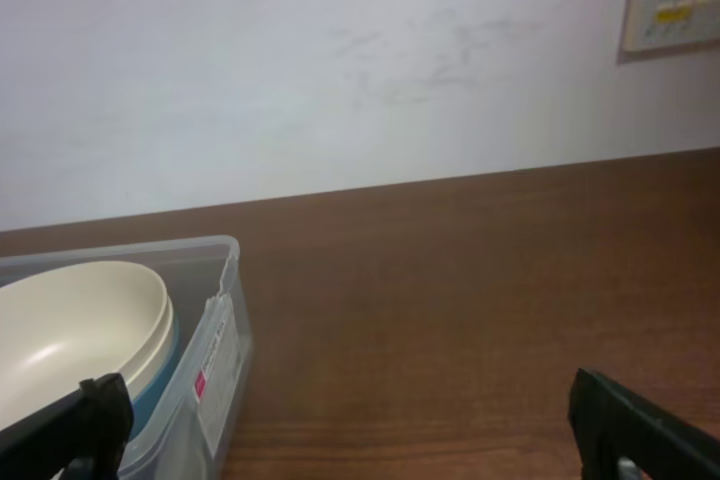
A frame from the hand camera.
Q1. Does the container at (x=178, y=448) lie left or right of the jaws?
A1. It's left for the container at (x=178, y=448).

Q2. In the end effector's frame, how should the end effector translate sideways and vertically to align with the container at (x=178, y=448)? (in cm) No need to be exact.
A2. Go 8 cm left and 11 cm down.

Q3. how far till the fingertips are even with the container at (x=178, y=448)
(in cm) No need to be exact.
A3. 8 cm along the approach axis.

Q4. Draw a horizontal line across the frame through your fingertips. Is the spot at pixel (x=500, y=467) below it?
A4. Yes.

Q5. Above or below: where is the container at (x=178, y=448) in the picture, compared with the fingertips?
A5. In the picture, the container at (x=178, y=448) is below the fingertips.

